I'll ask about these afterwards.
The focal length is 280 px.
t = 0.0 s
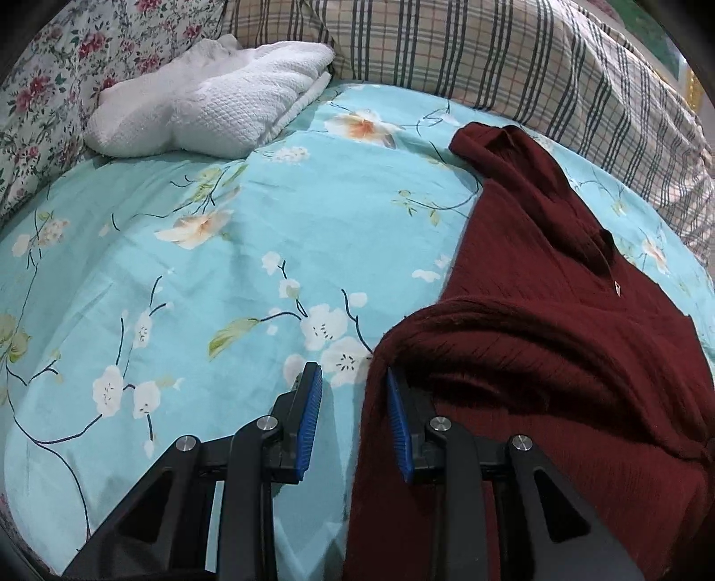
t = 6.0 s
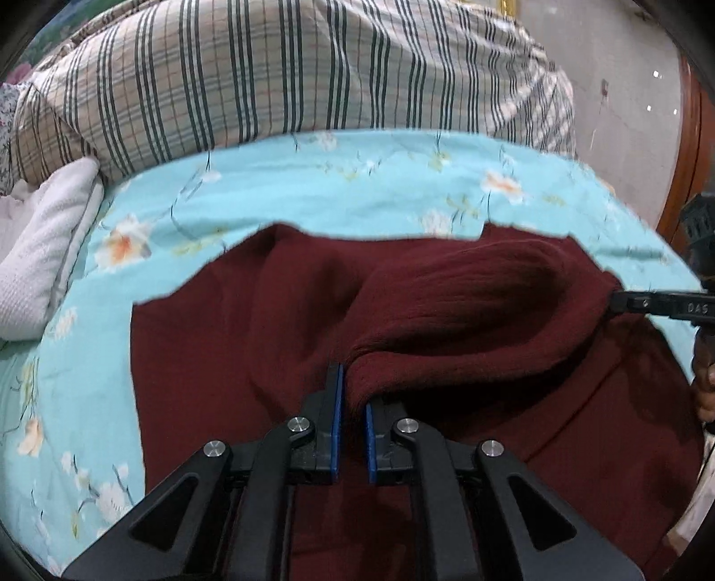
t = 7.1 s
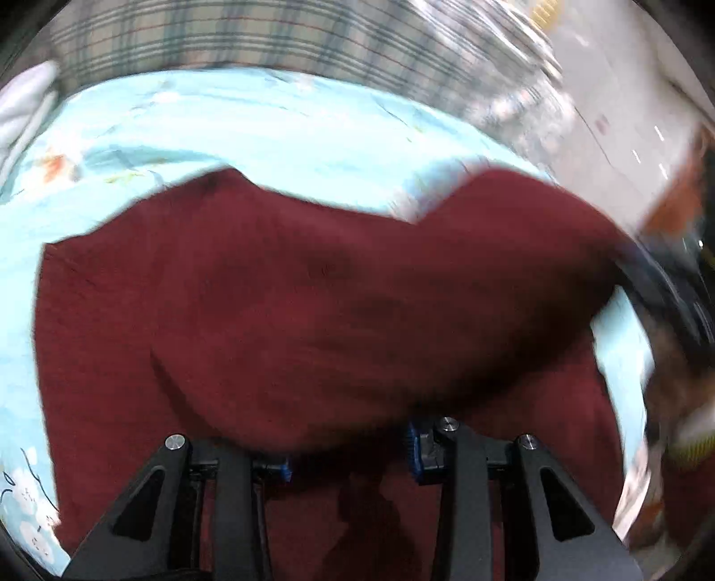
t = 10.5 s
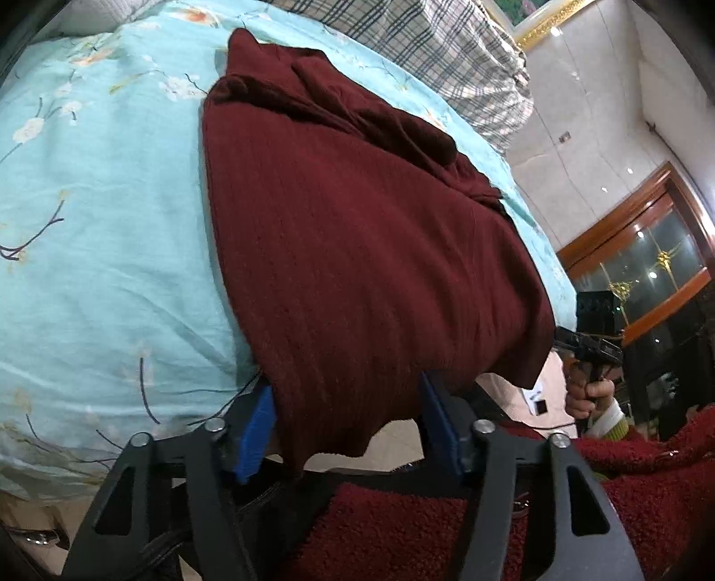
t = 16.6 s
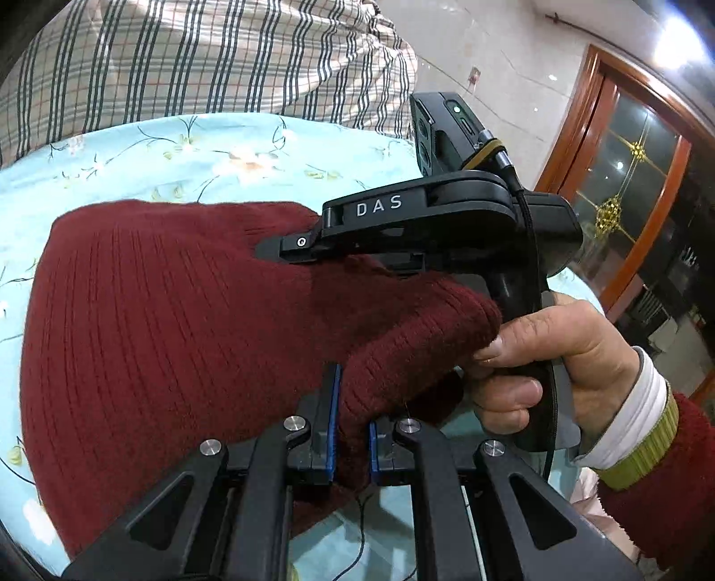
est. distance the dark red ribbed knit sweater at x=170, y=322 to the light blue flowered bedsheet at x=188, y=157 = 0.328 meters
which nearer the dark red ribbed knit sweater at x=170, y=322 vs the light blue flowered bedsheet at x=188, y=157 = the dark red ribbed knit sweater
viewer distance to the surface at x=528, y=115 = 1.109 meters
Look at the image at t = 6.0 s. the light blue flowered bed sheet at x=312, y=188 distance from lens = 0.333 meters
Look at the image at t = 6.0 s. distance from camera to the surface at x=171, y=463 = 0.106 meters
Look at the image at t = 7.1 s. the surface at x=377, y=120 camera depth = 0.350 meters
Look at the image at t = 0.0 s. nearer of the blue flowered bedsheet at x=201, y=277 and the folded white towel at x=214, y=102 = the blue flowered bedsheet
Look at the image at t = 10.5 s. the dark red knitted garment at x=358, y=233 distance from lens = 0.163 meters
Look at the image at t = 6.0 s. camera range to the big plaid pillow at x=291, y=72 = 0.316 meters
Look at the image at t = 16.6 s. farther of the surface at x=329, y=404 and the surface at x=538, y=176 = the surface at x=538, y=176
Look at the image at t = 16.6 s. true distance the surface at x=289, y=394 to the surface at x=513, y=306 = 0.110 meters
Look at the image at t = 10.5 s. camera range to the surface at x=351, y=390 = 0.134 meters
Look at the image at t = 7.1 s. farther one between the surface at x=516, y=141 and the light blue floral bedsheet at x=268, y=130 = the surface at x=516, y=141
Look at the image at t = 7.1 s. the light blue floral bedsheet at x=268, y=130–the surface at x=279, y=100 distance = 0.078 meters
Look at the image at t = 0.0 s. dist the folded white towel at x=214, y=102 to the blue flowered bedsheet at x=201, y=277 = 0.216 meters
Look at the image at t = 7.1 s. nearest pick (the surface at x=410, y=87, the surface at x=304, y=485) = the surface at x=304, y=485
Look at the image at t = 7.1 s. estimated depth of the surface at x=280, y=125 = 0.265 meters
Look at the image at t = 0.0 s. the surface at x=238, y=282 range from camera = 0.146 meters
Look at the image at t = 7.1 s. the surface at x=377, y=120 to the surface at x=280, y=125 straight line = 0.162 meters
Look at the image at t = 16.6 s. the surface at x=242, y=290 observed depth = 0.129 meters
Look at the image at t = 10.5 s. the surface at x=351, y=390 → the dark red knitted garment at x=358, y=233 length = 0.091 meters
